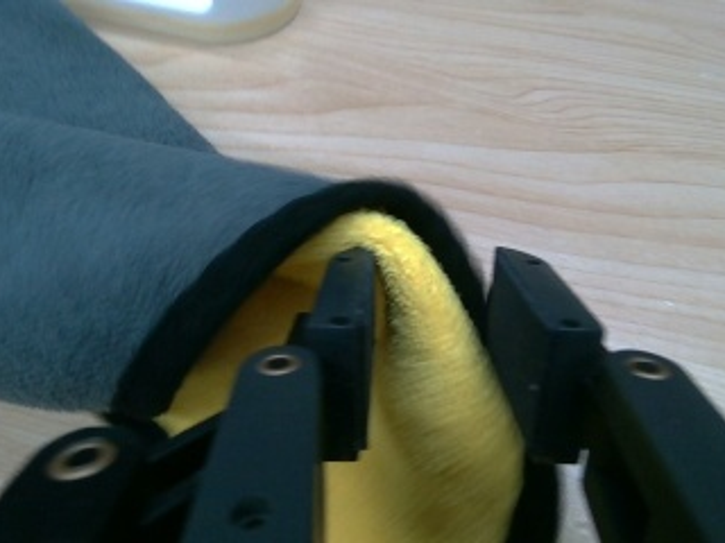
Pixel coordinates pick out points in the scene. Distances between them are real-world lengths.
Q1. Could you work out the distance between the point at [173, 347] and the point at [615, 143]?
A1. 16.9 cm

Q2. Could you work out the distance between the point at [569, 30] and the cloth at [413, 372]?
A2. 20.9 cm

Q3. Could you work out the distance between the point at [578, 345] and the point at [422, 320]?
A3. 3.1 cm

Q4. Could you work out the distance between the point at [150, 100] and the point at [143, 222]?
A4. 8.0 cm

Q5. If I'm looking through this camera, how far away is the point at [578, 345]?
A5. 7.1 cm

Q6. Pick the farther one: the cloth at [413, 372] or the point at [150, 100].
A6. The point at [150, 100]

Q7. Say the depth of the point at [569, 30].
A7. 22.6 cm

